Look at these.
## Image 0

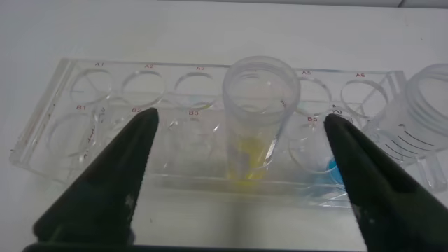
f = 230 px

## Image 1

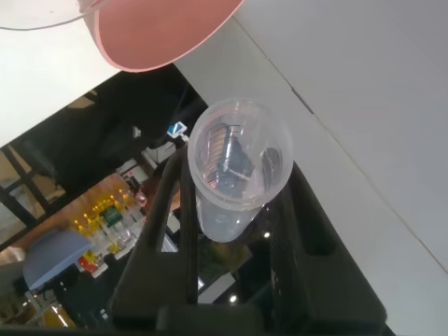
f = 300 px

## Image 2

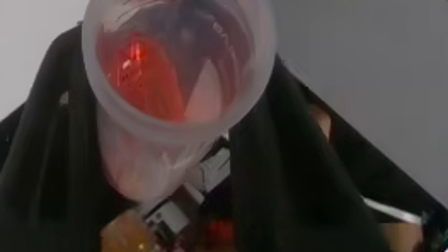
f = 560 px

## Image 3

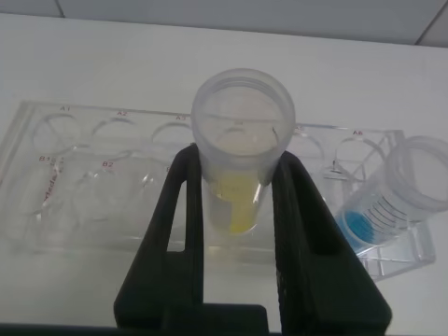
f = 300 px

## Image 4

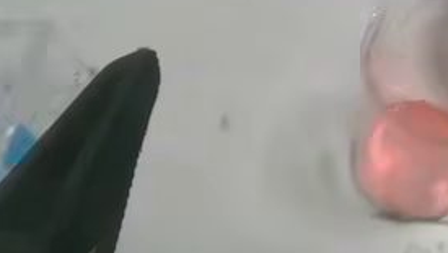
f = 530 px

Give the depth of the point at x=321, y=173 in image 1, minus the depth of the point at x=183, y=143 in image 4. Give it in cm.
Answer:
11.6
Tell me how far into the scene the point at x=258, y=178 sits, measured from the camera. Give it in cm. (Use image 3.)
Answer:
11.6
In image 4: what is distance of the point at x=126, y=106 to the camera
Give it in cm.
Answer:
10.5
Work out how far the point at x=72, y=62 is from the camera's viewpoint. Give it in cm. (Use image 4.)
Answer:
37.1
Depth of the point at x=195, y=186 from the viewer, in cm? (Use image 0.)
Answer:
19.1
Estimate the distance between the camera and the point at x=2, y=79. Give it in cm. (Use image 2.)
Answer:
32.8
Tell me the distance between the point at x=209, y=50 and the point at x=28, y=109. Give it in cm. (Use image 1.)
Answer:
28.6
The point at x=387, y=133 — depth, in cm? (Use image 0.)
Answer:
11.2
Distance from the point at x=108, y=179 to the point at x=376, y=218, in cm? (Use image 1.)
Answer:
82.1
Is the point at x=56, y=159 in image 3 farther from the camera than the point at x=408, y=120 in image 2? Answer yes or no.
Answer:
No.
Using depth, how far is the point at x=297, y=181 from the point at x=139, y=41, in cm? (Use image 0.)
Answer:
24.0
